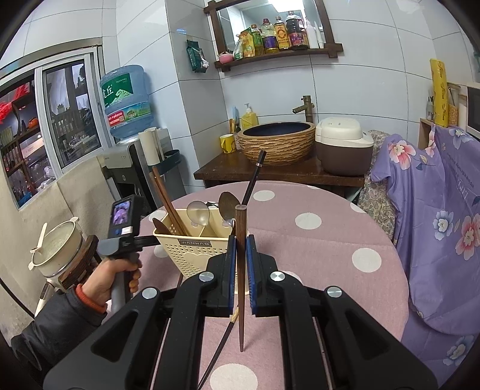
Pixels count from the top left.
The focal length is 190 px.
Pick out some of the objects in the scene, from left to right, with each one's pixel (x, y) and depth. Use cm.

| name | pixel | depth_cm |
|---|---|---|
| blue water bottle | [128, 113] | 71.9 |
| cream plastic utensil basket | [191, 255] | 26.6 |
| metal ladle | [198, 212] | 30.4 |
| yellow mug | [228, 145] | 108.0 |
| metal ladle | [228, 202] | 27.7 |
| yellow soap bottle | [250, 119] | 105.4 |
| cooking oil bottle | [257, 40] | 76.0 |
| brown wicker basin | [284, 143] | 69.8 |
| white brown rice cooker | [342, 148] | 53.8 |

